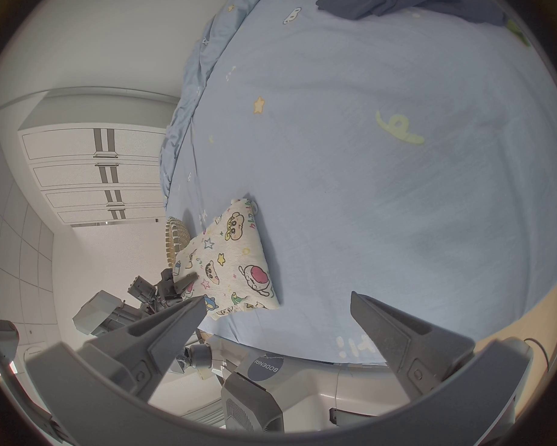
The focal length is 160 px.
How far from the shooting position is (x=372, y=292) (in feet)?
0.456

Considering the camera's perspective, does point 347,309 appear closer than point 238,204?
Yes

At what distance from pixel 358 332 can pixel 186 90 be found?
3.087ft

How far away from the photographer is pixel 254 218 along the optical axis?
25.6 cm

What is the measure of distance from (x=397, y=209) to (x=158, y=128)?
5.189 ft

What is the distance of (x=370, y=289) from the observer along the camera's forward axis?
0.140 metres

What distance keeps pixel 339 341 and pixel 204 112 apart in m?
0.712

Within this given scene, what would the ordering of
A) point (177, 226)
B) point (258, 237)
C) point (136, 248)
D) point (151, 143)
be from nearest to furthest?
point (258, 237)
point (177, 226)
point (151, 143)
point (136, 248)

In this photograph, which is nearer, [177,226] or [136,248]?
[177,226]

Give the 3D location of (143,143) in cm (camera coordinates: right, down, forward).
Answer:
(-117.6, -69.1, 99.5)

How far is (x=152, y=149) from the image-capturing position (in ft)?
3.598

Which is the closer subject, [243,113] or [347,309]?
[347,309]

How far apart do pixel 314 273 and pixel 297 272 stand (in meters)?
0.028

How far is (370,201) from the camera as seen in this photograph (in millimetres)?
139

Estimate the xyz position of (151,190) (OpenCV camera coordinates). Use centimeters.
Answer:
(-151.9, -38.2, 151.9)

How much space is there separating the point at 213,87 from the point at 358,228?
0.621 meters

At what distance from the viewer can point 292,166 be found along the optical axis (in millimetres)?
204

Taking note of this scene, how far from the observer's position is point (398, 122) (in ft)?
0.360

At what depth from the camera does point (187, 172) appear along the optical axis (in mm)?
583

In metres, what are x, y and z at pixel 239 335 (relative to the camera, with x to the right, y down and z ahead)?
(-0.097, 0.289, 0.343)

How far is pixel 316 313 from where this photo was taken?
187mm

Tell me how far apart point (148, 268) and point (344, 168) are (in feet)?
9.632

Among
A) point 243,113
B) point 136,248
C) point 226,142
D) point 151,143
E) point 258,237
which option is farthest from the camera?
point 136,248
